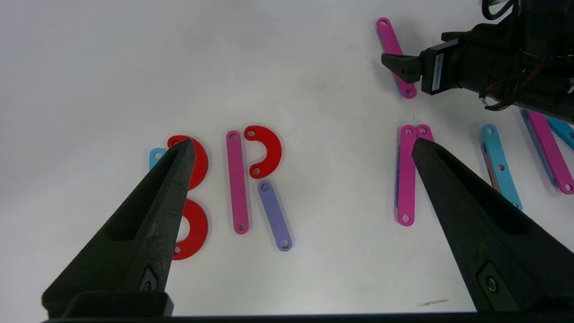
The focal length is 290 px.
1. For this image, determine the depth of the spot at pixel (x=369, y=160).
37.5 cm
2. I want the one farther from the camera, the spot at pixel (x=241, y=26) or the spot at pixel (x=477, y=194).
the spot at pixel (x=241, y=26)
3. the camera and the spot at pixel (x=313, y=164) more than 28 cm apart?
yes
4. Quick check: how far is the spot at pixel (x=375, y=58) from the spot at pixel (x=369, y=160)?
15.7 cm
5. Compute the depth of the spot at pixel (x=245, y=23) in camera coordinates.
42.6 cm
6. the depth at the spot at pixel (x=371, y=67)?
41.4 cm
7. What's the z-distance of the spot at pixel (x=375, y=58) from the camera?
41.9 cm
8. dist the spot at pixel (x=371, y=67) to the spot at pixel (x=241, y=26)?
19.9 cm
